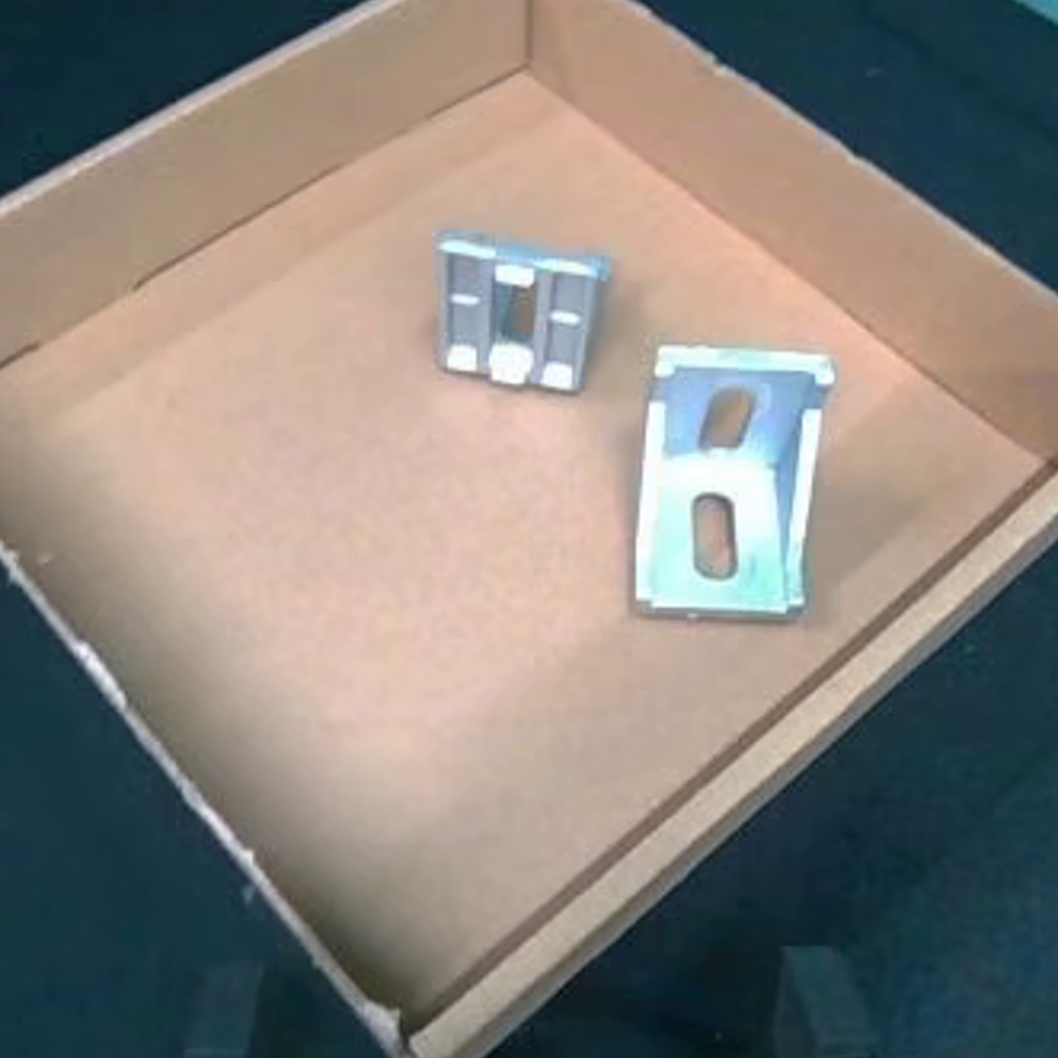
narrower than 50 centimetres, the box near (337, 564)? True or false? true
